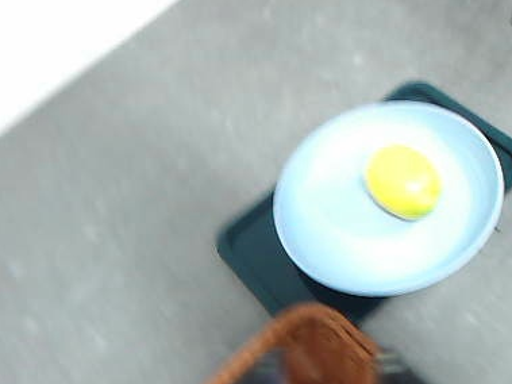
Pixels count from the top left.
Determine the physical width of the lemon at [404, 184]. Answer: 6.8 centimeters
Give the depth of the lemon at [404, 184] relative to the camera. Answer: 51.7 centimeters
